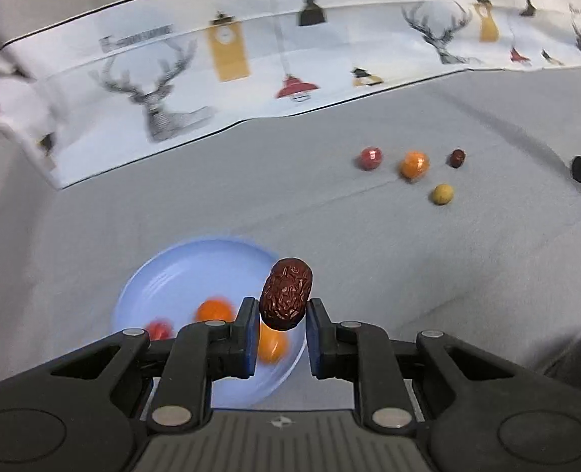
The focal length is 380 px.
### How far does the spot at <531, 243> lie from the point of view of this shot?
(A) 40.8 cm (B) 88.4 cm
(A) 40.8 cm

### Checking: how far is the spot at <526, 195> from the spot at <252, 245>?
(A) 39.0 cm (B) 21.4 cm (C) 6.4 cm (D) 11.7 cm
(A) 39.0 cm

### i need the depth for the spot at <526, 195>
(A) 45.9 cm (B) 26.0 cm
(A) 45.9 cm

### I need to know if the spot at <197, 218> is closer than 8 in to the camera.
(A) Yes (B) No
(B) No

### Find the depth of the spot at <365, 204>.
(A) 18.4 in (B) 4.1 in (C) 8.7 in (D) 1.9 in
(A) 18.4 in

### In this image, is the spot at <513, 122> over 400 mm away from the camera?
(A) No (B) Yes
(B) Yes

